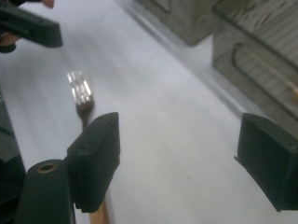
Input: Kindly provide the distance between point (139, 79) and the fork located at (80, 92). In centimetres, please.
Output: 7.7cm
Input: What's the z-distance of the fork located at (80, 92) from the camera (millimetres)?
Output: 263mm
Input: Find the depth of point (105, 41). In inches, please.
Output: 11.6in
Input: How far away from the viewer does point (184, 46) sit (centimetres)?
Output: 25.8cm
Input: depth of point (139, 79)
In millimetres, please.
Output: 252mm
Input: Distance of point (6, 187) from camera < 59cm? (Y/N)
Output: Y
